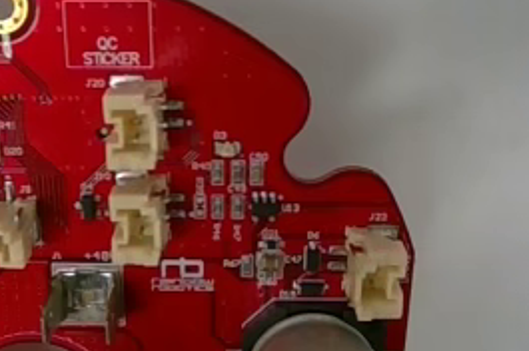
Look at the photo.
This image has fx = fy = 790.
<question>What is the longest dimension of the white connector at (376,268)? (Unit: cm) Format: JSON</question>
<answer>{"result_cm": 1.1}</answer>
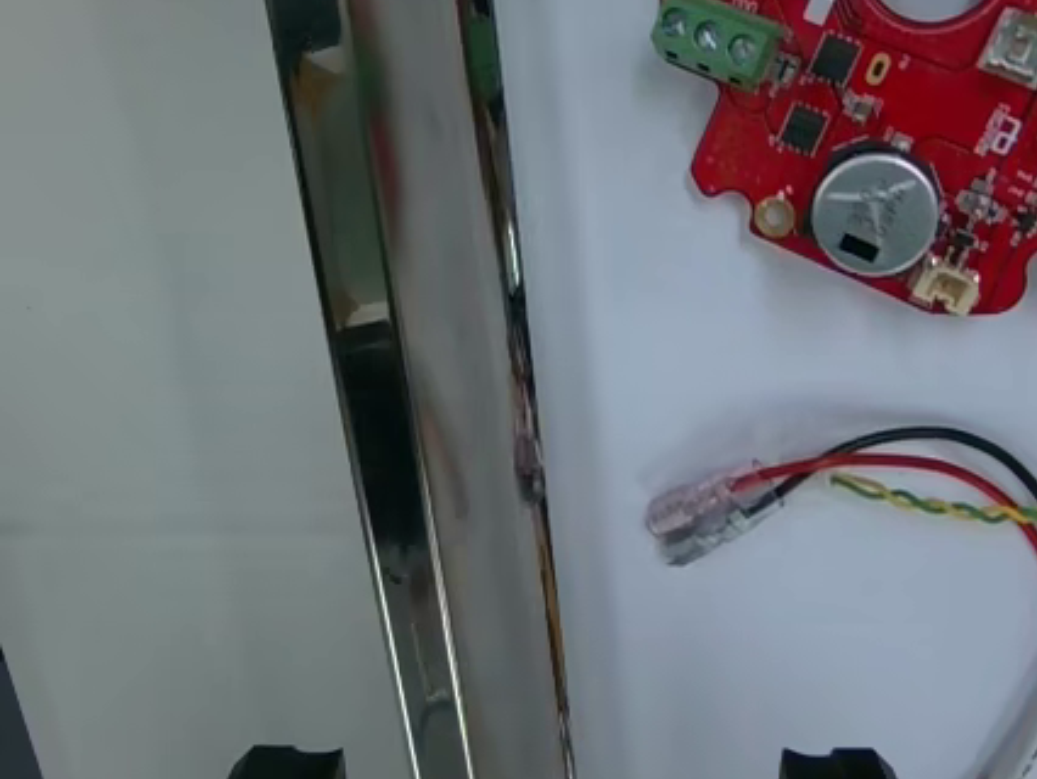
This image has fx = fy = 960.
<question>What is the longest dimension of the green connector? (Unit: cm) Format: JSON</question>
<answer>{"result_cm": 1.6}</answer>
